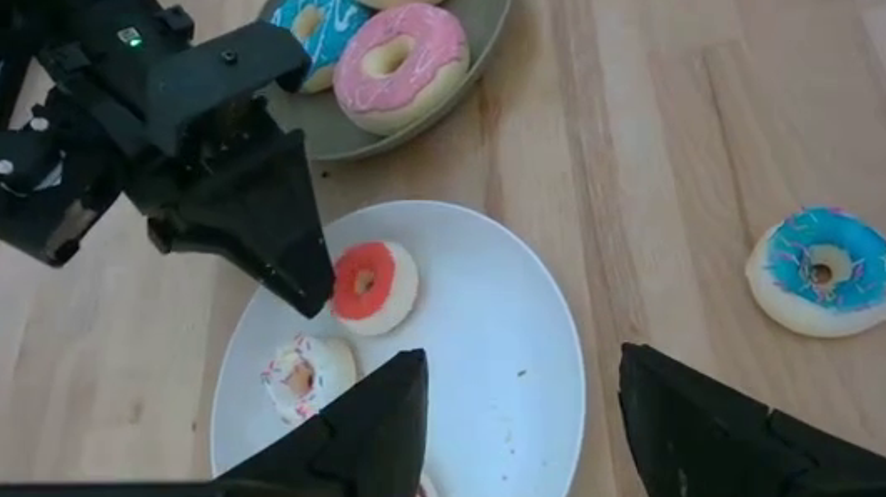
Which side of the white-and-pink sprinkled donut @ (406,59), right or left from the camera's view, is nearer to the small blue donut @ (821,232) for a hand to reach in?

Right

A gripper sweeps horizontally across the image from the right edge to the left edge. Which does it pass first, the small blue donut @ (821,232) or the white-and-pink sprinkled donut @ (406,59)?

The small blue donut

